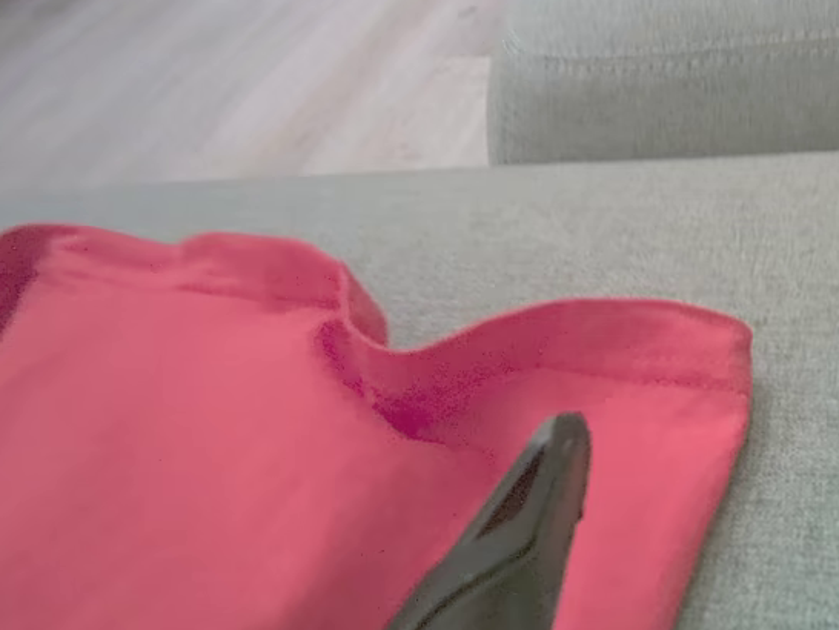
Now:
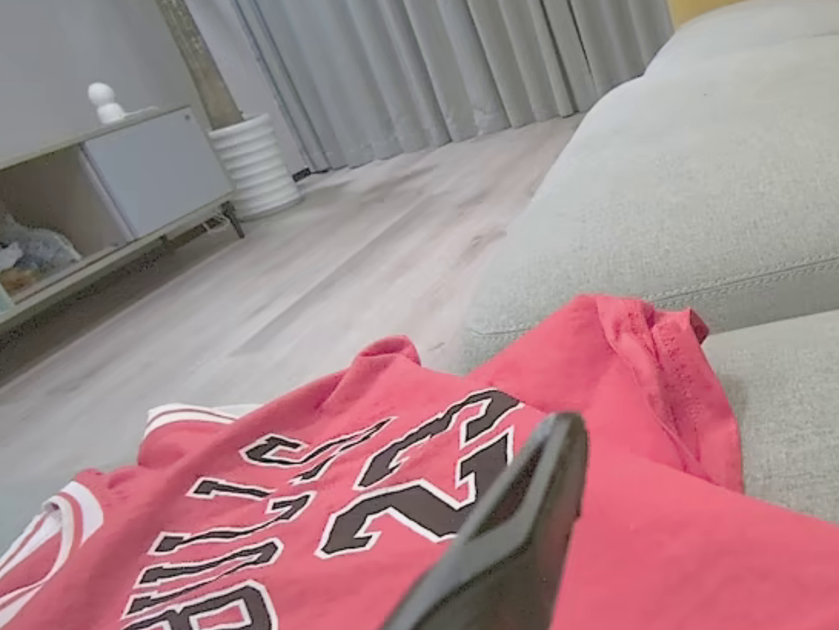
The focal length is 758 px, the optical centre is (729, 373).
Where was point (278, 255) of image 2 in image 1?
out of view
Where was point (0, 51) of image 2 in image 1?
out of view
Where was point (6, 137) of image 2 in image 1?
out of view
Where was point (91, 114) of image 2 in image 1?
out of view
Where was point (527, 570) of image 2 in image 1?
on the gripper
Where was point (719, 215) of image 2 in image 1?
out of view
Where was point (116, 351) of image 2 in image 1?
out of view
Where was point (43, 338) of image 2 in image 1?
out of view
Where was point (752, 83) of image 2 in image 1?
out of view
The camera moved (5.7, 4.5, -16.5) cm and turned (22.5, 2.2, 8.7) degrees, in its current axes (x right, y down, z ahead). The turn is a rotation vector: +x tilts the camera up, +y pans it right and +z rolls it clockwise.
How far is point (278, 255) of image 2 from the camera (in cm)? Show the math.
In image 1: out of view, so can't triangulate
Depth by eye ≈ 236.1 cm
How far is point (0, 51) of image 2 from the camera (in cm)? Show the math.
In image 1: out of view, so can't triangulate
Depth by eye ≈ 225.2 cm
